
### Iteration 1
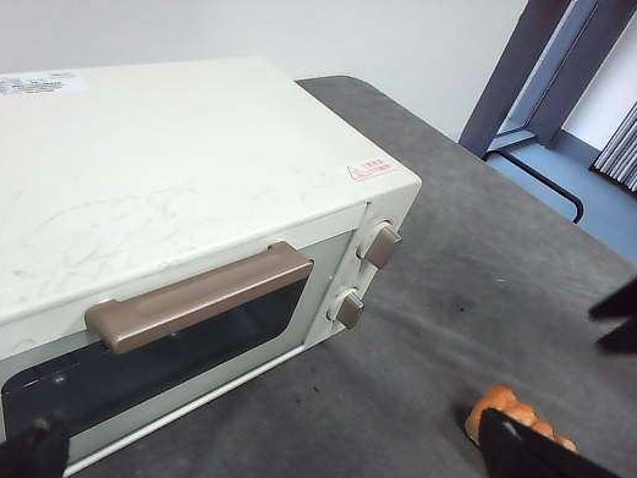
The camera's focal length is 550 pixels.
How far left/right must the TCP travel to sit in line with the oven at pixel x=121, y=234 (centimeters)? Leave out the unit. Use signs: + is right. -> -8.3

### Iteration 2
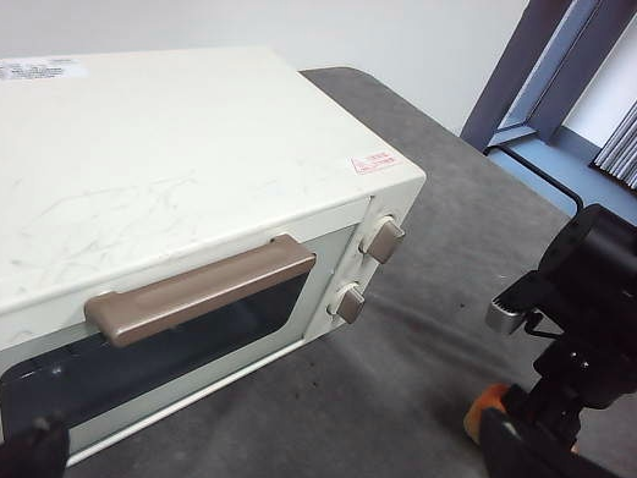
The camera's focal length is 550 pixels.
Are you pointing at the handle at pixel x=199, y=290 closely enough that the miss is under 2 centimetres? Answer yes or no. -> no
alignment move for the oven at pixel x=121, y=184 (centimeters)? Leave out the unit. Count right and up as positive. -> (-8.8, 1.9)
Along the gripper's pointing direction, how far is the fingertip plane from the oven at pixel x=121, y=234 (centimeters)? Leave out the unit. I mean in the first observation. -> 18.4
